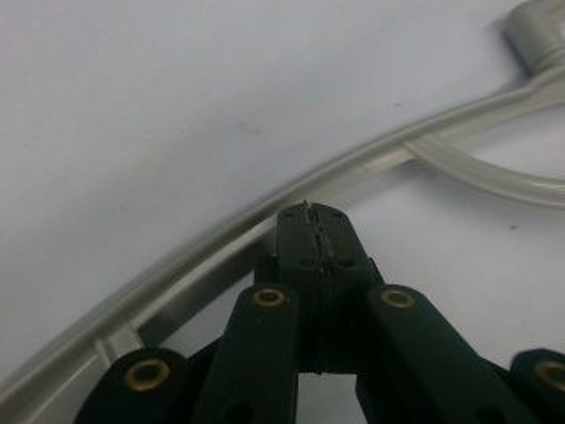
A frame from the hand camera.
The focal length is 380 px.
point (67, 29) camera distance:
15.2 cm.
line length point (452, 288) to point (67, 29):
17.3 cm.
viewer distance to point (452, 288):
11.9 cm.
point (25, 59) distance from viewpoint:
14.8 cm.
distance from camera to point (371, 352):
6.9 cm.
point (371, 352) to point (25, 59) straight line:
16.5 cm.
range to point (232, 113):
13.9 cm.
